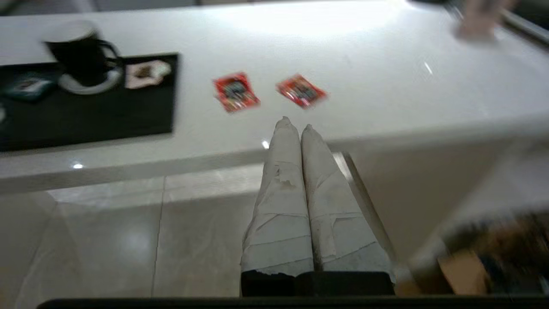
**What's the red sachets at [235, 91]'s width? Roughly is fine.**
Around 7cm across.

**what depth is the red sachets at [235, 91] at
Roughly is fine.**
52cm.

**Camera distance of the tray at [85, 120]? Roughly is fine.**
Its depth is about 47cm.

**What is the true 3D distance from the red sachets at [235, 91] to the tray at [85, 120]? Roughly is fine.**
It comes to 26cm.

